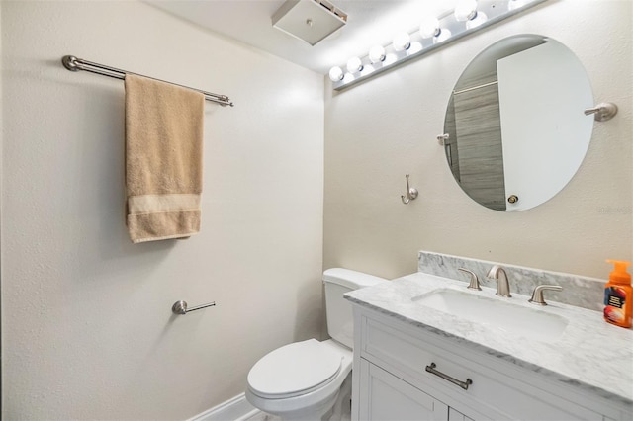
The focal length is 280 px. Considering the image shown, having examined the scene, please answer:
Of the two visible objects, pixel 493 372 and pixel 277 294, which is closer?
pixel 493 372

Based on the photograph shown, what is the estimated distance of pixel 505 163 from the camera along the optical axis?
116 centimetres

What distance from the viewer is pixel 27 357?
1.02 meters

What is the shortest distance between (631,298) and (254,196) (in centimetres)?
155

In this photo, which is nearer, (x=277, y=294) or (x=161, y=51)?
(x=161, y=51)

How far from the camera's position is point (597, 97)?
36.8 inches

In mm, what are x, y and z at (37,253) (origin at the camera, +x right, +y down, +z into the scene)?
(-1044, 161, 1036)

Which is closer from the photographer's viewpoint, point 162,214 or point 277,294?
point 162,214

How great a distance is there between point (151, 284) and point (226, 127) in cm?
86

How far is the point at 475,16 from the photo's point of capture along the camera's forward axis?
116cm

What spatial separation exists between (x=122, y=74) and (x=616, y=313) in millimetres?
1943

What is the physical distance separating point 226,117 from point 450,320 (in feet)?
4.56

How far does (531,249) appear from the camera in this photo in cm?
107

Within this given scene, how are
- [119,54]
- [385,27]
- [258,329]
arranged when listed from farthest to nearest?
[258,329], [385,27], [119,54]

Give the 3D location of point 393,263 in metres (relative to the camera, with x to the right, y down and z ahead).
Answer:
(0.42, 0.29, 1.53)

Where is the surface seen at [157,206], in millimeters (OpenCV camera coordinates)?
(-685, -19, 1195)

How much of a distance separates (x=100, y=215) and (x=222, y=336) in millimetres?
843

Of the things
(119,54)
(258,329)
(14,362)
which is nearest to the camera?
(14,362)

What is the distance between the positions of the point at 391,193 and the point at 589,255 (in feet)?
2.70

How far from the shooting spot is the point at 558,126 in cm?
102

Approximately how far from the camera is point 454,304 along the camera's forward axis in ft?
3.70

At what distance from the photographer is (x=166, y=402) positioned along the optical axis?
1320 mm

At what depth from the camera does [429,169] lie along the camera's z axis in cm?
137
